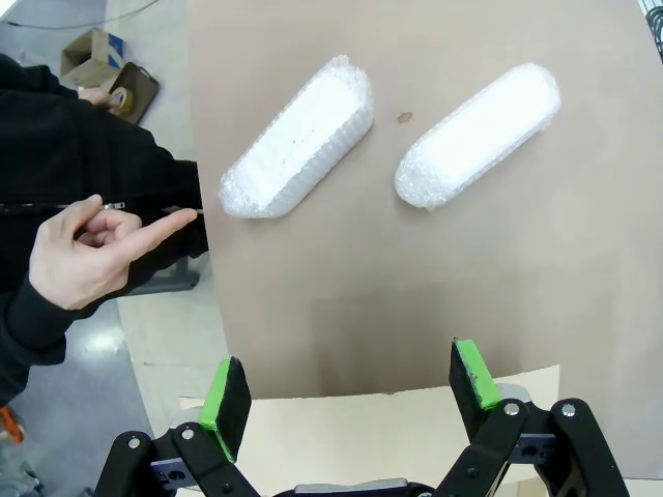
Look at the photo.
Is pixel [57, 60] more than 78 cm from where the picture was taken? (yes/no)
yes

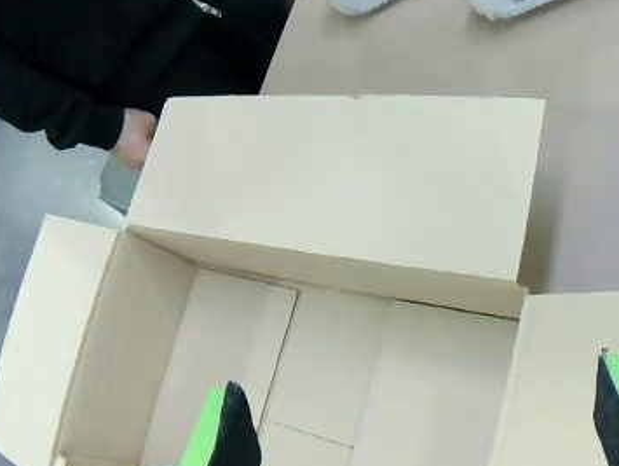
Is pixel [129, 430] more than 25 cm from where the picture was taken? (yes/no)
yes

